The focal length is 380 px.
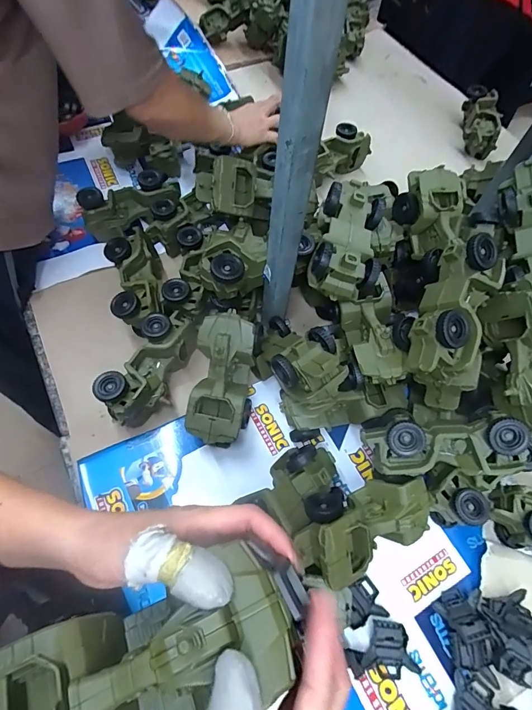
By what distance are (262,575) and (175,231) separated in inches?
23.16

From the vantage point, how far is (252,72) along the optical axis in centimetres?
100.1

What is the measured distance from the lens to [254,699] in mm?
174

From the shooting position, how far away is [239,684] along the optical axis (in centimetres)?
17.5

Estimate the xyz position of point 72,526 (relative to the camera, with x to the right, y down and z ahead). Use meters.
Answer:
(-0.118, 0.105, 0.234)

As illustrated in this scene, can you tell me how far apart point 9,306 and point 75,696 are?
0.662m

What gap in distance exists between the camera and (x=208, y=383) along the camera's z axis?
22.12 inches

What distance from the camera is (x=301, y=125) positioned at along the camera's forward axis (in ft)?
1.078

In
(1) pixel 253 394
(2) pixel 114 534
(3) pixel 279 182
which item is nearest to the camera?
(2) pixel 114 534

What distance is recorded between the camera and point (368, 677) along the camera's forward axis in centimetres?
45.7

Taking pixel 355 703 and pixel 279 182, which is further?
pixel 355 703

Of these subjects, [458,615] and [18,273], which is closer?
[458,615]

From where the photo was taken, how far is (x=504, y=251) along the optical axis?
58.8 centimetres

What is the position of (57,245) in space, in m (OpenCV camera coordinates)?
(-0.395, -0.209, 0.728)

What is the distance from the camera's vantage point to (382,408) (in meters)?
0.536

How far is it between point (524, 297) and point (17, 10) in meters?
0.645

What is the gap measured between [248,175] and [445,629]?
65.8cm

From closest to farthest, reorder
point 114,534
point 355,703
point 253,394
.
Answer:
1. point 114,534
2. point 355,703
3. point 253,394

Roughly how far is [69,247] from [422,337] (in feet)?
2.131

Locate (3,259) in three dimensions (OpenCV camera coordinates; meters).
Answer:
(-0.408, -0.148, 0.596)

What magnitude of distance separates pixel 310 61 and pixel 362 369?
33.4 centimetres

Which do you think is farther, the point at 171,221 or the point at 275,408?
the point at 171,221

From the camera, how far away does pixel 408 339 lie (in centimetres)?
48.9
